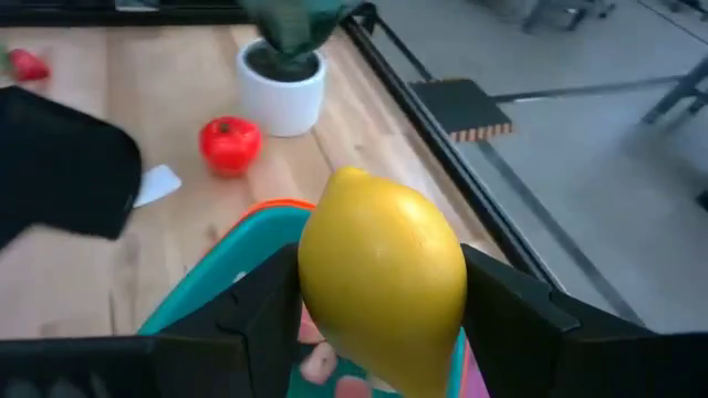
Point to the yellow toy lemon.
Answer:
x=381, y=275
